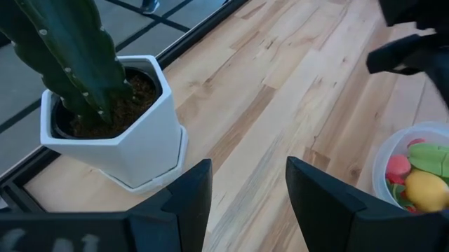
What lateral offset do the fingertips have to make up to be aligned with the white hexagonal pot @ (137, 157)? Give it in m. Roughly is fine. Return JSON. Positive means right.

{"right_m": -0.11}

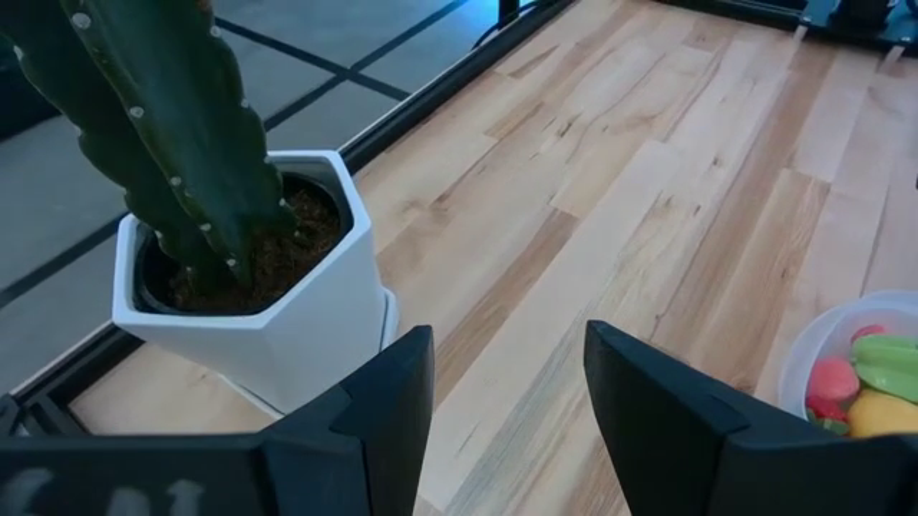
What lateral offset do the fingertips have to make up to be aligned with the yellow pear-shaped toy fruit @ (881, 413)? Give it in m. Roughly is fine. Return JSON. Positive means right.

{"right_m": 0.24}

